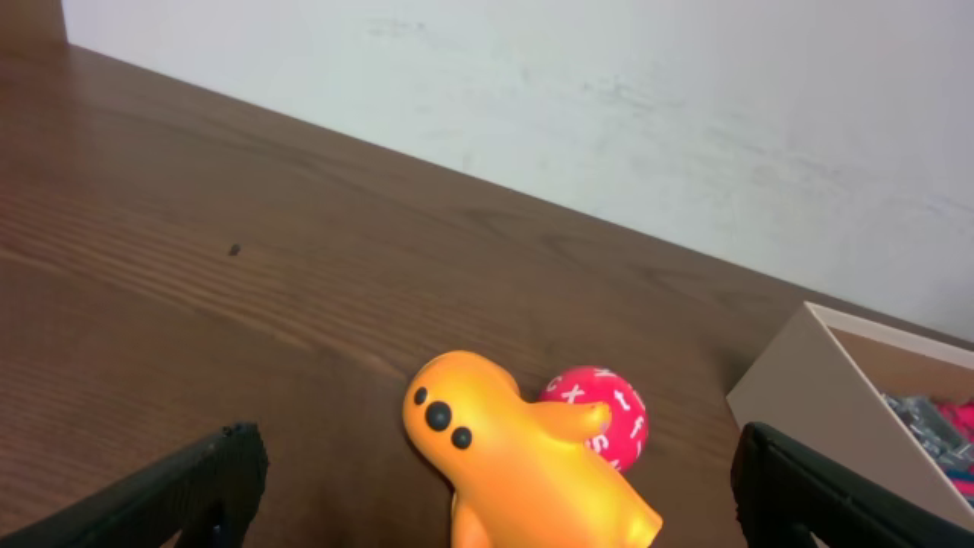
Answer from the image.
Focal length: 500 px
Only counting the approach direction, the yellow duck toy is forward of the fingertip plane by 81 mm.
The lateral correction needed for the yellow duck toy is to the right.
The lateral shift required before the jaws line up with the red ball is 54 mm right.
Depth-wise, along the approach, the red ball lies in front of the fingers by 150 mm.
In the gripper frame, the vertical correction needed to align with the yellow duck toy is 110 mm down.
